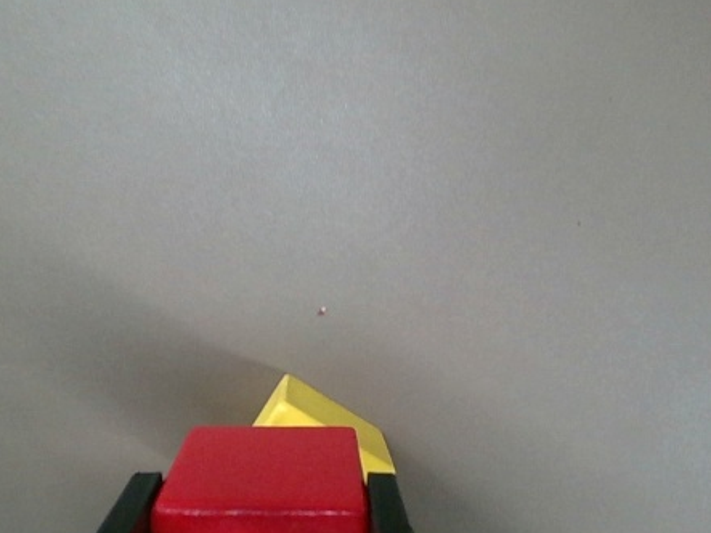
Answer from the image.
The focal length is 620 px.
(1) How far off is the small deep red matte cube located at (257, 530) from whoever took this picture?
(1) 70 mm
(2) 136 mm
Solution: 2
(2) Estimate the camera's range to the spot at pixel (552, 318).
(1) 467 mm
(2) 794 mm
(3) 274 mm
(4) 161 mm
Solution: 3
(3) For this image, is the spot at pixel (464, 304) less than 600 mm away from the camera?
(1) Yes
(2) No
Solution: 1
(4) What's the camera depth reading for the spot at pixel (286, 13)?
(1) 145 mm
(2) 260 mm
Solution: 2
(5) Depth to the spot at pixel (678, 116), please.
(1) 181 mm
(2) 274 mm
(3) 119 mm
Solution: 2
(6) Please verify whether the lens is less than 600 mm from the spot at pixel (676, 162).
(1) No
(2) Yes
Solution: 2
(7) Next, the distance between the small deep red matte cube located at (257, 530) and the spot at pixel (464, 304).
(1) 81 mm
(2) 157 mm
Solution: 2
(8) Give me the range from the camera to the spot at pixel (31, 79).
(1) 252 mm
(2) 120 mm
(3) 57 mm
Solution: 1
